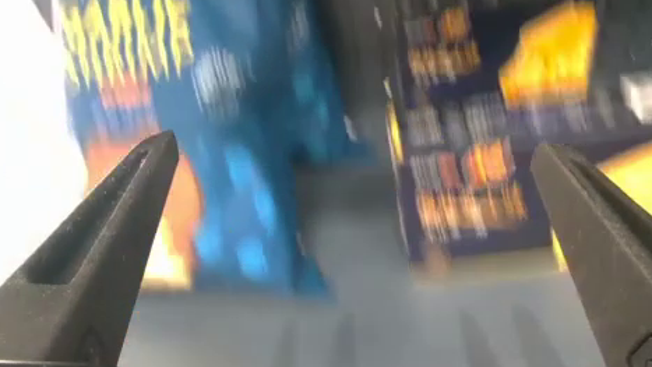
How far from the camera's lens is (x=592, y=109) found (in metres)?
0.229

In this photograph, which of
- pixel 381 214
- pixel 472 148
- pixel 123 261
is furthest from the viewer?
pixel 381 214

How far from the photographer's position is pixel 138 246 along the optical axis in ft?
0.302

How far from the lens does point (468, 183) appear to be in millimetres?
257

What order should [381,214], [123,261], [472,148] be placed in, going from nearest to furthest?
1. [123,261]
2. [472,148]
3. [381,214]

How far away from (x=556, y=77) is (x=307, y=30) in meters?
0.228

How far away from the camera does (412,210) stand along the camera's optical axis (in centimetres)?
27.1

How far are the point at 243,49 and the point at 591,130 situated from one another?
19.4 cm

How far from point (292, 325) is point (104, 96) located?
18.1cm

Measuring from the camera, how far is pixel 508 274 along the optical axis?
0.294 metres

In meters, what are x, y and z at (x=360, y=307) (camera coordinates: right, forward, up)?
(0.023, 0.296, -0.079)

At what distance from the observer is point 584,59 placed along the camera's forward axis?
39.8 cm

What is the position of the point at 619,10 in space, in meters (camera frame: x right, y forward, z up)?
(0.259, 0.408, 0.153)

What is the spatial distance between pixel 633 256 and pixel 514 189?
189 mm

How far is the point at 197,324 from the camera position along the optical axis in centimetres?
31.1

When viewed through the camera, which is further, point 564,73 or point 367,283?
point 564,73

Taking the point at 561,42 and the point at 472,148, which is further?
the point at 561,42

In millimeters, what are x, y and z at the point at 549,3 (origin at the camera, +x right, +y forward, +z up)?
(179, 369, 144)

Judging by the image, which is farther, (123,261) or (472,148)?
(472,148)

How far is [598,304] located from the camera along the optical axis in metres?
0.089

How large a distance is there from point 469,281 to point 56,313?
0.878 feet

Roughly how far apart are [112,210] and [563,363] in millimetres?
248

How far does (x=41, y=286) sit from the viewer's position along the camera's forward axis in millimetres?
70
